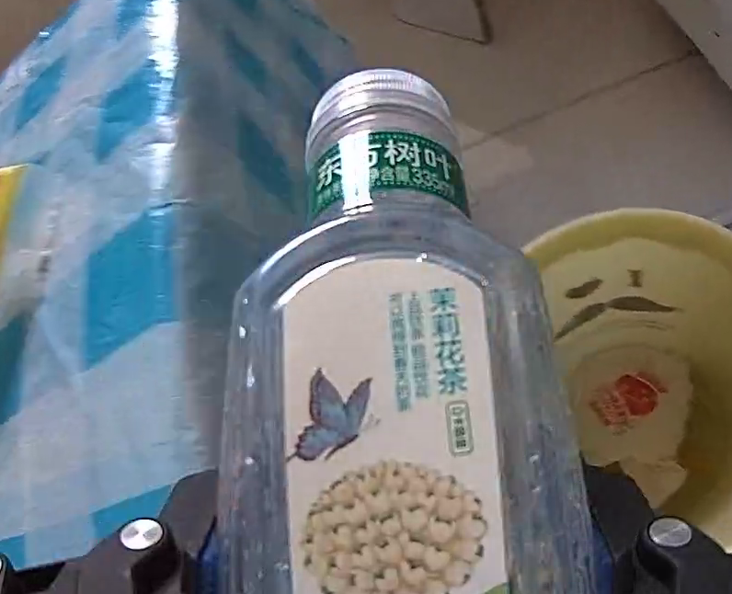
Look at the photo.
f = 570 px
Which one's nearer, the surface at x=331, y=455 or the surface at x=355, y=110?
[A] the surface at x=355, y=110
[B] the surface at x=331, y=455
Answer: [B]
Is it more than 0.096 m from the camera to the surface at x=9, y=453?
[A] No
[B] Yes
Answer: [B]
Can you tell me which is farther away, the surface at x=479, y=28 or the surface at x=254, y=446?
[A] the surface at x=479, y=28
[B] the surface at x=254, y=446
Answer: [A]
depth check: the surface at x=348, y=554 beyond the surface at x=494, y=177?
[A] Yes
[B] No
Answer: [B]
